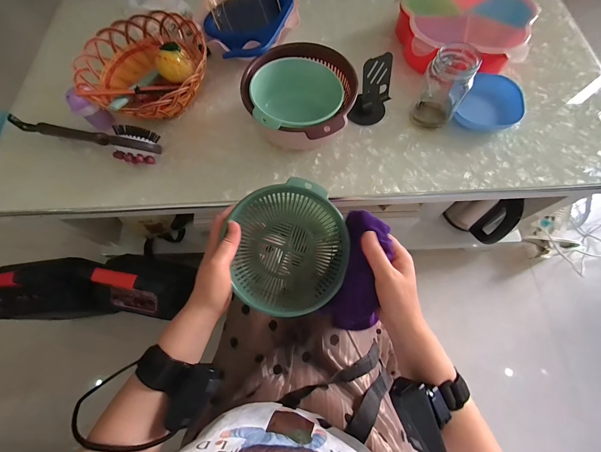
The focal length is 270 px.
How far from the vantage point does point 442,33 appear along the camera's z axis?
1.779ft

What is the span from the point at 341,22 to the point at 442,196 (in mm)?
506

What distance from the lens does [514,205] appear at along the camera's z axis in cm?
62.7

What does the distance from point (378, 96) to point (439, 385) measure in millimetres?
471

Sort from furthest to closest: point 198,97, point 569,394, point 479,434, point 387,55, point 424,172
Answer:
point 569,394 → point 198,97 → point 424,172 → point 387,55 → point 479,434

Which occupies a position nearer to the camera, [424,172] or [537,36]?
[424,172]

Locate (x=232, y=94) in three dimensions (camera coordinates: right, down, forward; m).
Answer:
(-0.147, -0.285, 0.577)

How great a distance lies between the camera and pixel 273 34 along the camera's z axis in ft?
1.679

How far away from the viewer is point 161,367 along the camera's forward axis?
302 millimetres

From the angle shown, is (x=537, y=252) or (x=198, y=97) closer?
(x=198, y=97)

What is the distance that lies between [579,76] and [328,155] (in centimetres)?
58.0

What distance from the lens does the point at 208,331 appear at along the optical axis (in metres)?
0.337

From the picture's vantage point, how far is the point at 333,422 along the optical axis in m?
0.346

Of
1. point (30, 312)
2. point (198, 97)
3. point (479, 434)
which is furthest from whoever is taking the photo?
point (30, 312)

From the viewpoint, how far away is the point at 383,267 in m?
0.305

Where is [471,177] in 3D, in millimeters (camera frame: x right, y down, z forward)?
(318, -90, 493)

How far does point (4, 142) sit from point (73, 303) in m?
0.411

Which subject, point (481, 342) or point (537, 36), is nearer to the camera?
point (537, 36)

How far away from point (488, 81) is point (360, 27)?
1.100 ft

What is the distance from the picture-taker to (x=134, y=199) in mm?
494

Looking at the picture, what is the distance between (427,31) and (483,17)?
11.9cm

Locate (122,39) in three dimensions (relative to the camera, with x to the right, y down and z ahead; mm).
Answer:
(-365, -381, 545)

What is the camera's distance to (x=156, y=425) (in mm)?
298
